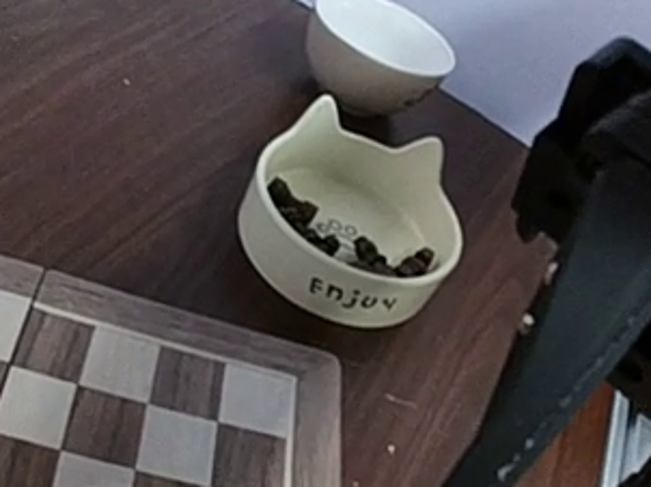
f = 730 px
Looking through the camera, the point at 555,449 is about 38 centimetres away.
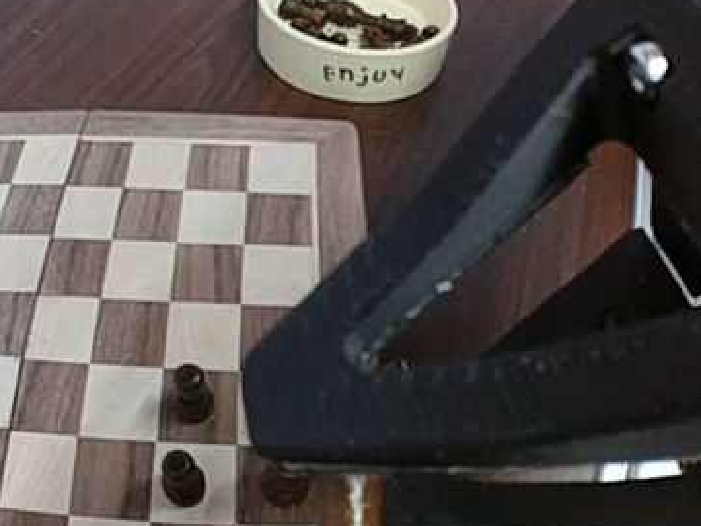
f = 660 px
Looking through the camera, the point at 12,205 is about 28 centimetres away.
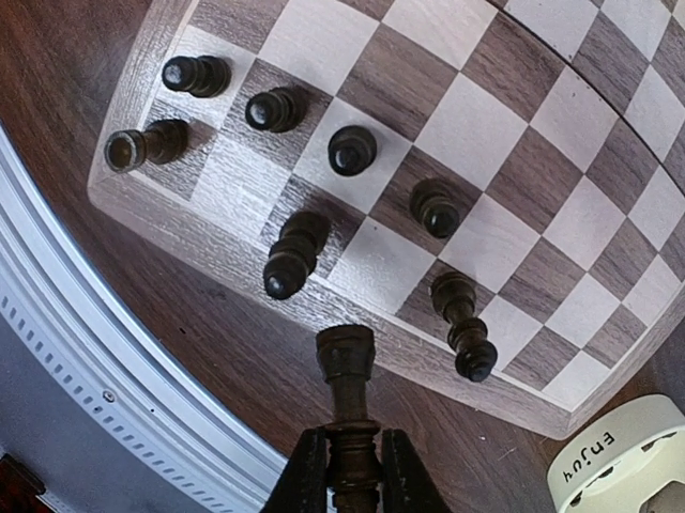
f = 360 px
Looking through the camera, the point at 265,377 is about 19 centimetres away.
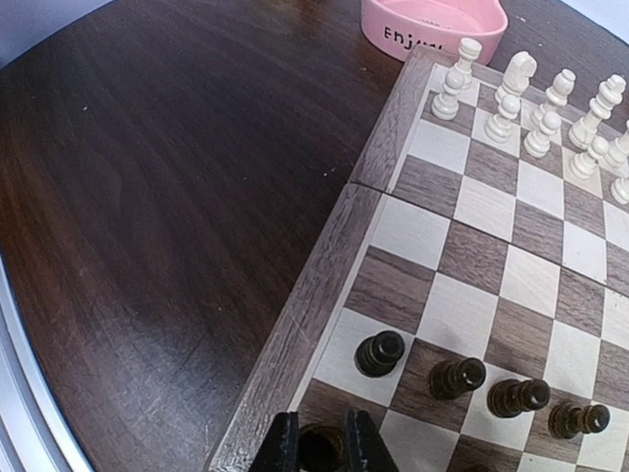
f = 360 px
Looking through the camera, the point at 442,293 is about 14 centimetres away.
